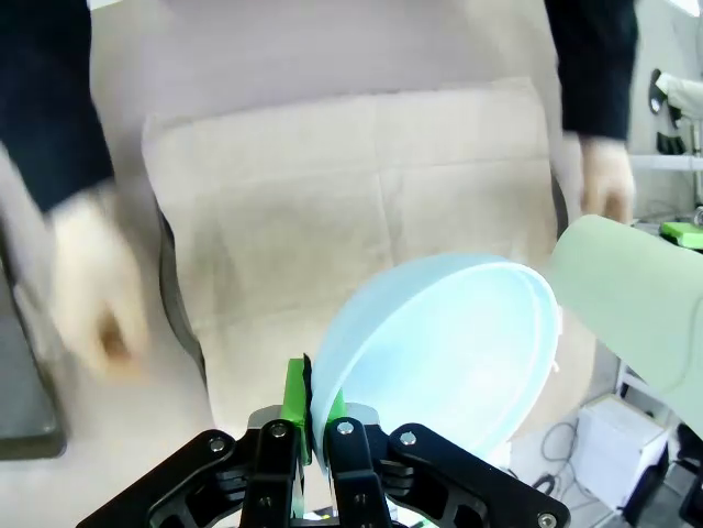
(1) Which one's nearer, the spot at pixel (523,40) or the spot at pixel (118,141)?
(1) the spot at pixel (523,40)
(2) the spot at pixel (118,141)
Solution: 2
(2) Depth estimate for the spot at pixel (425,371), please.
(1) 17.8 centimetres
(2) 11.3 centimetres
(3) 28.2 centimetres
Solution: 1
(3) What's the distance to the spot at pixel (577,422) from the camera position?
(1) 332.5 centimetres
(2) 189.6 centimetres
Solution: 2
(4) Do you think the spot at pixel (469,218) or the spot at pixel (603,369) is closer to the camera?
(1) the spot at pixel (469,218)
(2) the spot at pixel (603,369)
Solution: 1
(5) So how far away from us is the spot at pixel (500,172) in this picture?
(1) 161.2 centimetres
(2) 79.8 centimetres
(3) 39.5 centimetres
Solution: 3
